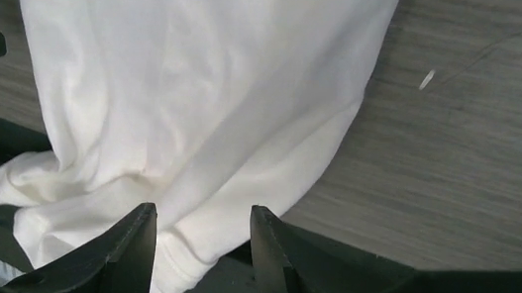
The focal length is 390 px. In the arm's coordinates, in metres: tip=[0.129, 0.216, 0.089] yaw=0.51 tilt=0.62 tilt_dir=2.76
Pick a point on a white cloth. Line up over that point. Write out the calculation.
White cloth: at (204, 58)
Spot straight below the gripper: (249, 162)
Offset right in the image ≈ -0.028 m
Offset up in the image ≈ 0.049 m
Image right, in the arm's axes = (cos(yaw), sin(yaw)) = (cos(0.51), sin(0.51)) = (0.873, 0.488)
Image up, in the arm's axes = (-sin(yaw), cos(yaw)) = (-0.488, 0.873)
Move = offset right × image right + offset up × image up = -0.028 × (0.873, 0.488) + 0.049 × (-0.488, 0.873) = (-0.048, 0.029) m
Target = tip + move = (0.129, 0.216) + (-0.048, 0.029) = (0.081, 0.245) m
Distance to move = √((-0.048)² + 0.029²) = 0.056 m
Lined up before moving (within 0.02 m)? 0.056 ≥ 0.02, so no
